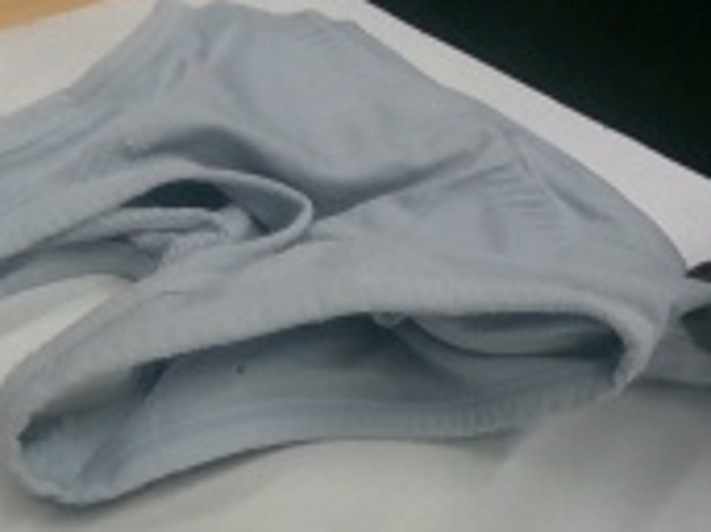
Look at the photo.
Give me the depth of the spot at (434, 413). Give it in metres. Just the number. 0.305
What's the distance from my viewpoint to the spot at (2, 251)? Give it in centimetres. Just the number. 29.3
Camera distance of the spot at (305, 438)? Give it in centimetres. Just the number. 29.3
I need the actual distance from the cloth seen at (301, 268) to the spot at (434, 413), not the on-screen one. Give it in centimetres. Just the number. 7.3
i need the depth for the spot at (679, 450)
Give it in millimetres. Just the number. 336
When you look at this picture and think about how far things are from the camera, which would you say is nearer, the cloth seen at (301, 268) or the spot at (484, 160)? cloth seen at (301, 268)
